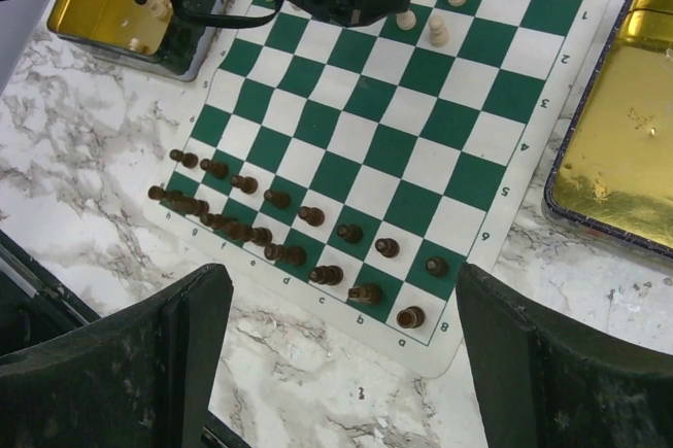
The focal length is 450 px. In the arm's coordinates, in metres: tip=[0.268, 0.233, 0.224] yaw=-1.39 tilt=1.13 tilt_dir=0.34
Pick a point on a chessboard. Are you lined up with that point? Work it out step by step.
Chessboard: pixel (346, 170)
Going straight down, the gripper lands at: (442, 299)
Offset right in the picture ≈ -0.075 m
Offset up in the picture ≈ 0.110 m
Picture right, in the arm's axes = (cos(yaw), sin(yaw)) = (cos(-1.39), sin(-1.39)) = (0.180, -0.984)
Picture up, in the arm's axes = (-sin(yaw), cos(yaw)) = (0.984, 0.180)
Move = offset right * picture right + offset up * picture up = -0.075 * (0.180, -0.984) + 0.110 * (0.984, 0.180) = (0.095, 0.094) m
Target = tip + move = (0.268, 0.233) + (0.095, 0.094) = (0.363, 0.327) m
Distance to move = sqrt(0.095^2 + 0.094^2) = 0.134 m
Lined up (within 0.02 m)? 0.134 >= 0.02, so no
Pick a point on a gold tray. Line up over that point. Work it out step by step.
Gold tray: pixel (671, 178)
Going straight down, the gripper lands at: (442, 299)
Offset right in the picture ≈ 0.159 m
Offset up in the picture ≈ 0.075 m
Picture right, in the arm's axes = (cos(yaw), sin(yaw)) = (cos(-1.39), sin(-1.39)) = (0.180, -0.984)
Picture up, in the arm's axes = (-sin(yaw), cos(yaw)) = (0.984, 0.180)
Move = offset right * picture right + offset up * picture up = 0.159 * (0.180, -0.984) + 0.075 * (0.984, 0.180) = (0.102, -0.143) m
Target = tip + move = (0.268, 0.233) + (0.102, -0.143) = (0.370, 0.090) m
Distance to move = sqrt(0.102^2 + (-0.143)^2) = 0.176 m
Lined up before the move (within 0.02 m)? 0.176 >= 0.02, so no
